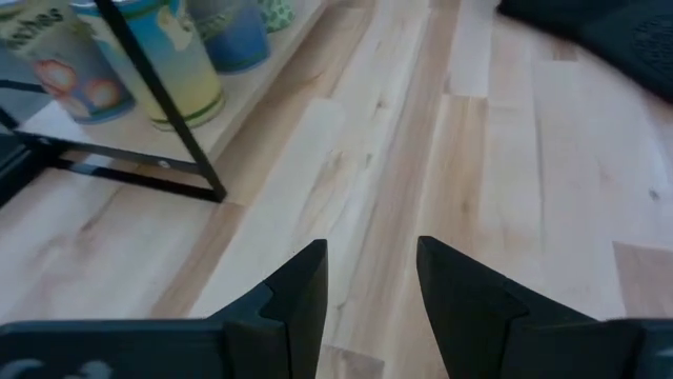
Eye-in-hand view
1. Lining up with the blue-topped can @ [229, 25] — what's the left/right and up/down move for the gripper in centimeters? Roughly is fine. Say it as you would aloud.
left: eleven centimetres and up: nine centimetres
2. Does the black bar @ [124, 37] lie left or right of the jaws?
left
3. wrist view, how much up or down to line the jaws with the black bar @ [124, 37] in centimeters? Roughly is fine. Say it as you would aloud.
up: seven centimetres
